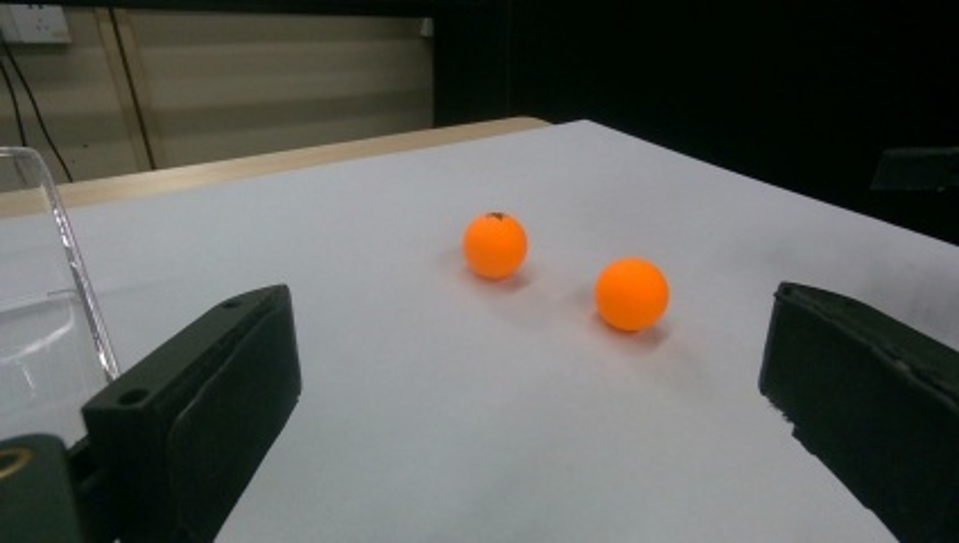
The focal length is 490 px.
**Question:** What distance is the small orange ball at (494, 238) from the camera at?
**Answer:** 28.8 centimetres

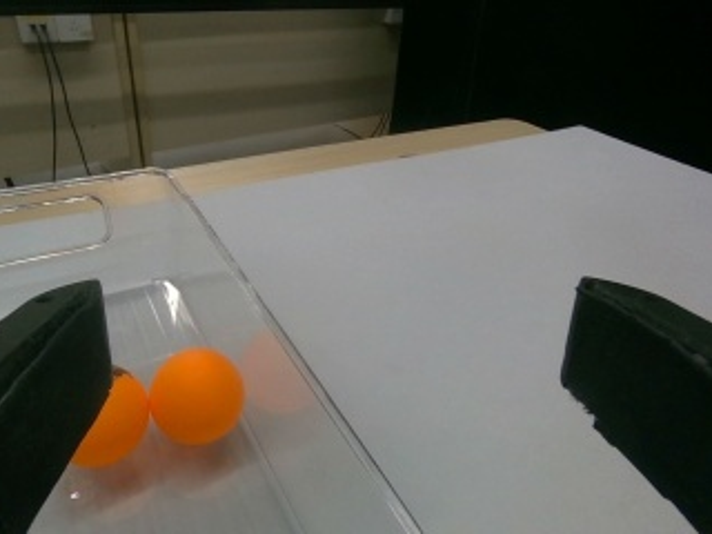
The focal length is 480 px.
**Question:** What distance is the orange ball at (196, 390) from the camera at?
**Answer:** 19.4 centimetres

